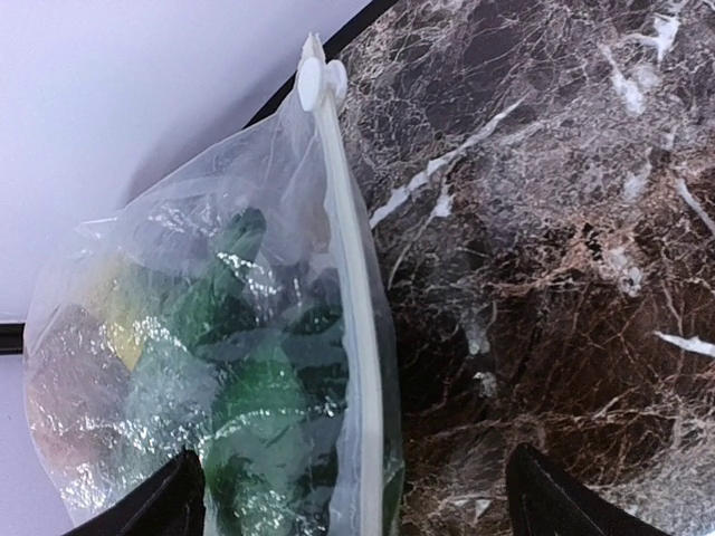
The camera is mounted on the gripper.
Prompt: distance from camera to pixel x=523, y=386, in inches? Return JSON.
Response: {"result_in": 4.4}

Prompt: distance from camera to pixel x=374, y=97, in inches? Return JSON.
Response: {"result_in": 6.0}

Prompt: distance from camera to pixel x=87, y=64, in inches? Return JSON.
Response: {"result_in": 5.4}

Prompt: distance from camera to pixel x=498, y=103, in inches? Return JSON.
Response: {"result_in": 4.7}

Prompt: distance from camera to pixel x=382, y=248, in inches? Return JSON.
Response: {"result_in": 5.8}

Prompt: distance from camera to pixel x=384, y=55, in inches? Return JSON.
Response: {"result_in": 5.8}

